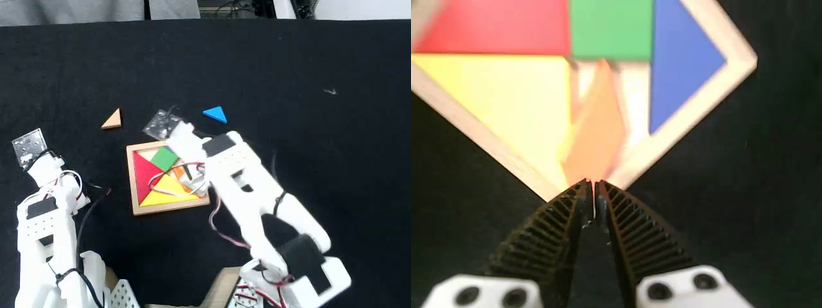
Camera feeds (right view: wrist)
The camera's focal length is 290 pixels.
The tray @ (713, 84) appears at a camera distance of 14.6 centimetres.
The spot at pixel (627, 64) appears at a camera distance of 14.1 centimetres.
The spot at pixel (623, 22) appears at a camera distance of 13.1 centimetres.
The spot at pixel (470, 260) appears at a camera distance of 16.6 centimetres.
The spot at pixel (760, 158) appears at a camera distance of 16.3 centimetres.
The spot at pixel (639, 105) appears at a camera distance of 14.7 centimetres.
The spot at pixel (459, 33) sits 12.7 centimetres from the camera.
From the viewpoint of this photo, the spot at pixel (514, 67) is 13.4 centimetres away.
